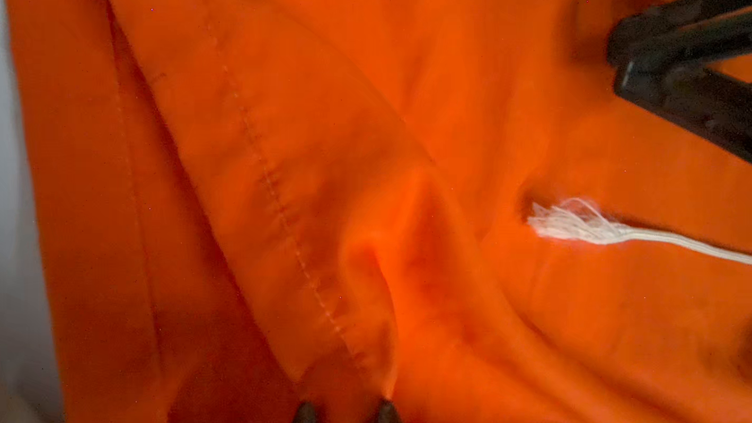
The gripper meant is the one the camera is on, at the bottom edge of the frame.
- Need to know: does aligning with the white drawstring at column 663, row 238 require a leftward move of the jaws?
1: No
2: Yes
- 1
- Forward gap along the approach axis between gripper tips and the white drawstring at column 663, row 238?
1: 0.052 m
2: 0.080 m
- 2
